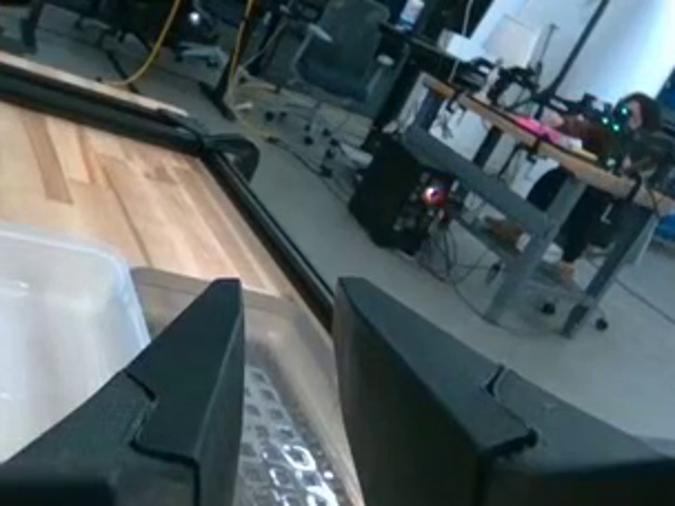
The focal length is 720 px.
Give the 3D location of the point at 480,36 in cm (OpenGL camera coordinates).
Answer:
(79.6, 122.7, -413.3)

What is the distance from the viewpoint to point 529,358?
9.790 feet

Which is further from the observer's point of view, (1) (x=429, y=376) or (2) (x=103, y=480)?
(1) (x=429, y=376)

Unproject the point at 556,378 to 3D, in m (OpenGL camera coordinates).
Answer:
(0.813, -0.468, -2.920)

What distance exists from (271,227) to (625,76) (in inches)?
182.62

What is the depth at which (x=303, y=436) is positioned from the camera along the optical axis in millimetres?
389

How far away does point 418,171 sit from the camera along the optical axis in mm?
3528

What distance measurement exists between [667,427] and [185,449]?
323.5 cm

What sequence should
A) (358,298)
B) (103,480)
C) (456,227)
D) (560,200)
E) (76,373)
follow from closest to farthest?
(103,480) < (358,298) < (76,373) < (560,200) < (456,227)

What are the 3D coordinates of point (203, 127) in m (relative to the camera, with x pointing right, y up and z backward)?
(-0.159, 0.147, -0.828)

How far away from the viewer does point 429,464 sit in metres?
0.072

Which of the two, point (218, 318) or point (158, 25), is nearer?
point (218, 318)

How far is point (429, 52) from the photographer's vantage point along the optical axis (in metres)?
3.787

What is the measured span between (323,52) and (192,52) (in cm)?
80.6

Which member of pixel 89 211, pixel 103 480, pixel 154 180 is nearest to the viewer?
pixel 103 480

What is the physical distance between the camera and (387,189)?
367.9 cm

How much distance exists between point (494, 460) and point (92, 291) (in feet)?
1.231

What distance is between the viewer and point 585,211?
138.92 inches

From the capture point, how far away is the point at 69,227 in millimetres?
503

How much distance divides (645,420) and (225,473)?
312.0cm

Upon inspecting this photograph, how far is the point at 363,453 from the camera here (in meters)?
0.093

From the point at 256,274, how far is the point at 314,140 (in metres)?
3.945

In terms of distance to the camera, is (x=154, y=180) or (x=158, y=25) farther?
(x=158, y=25)
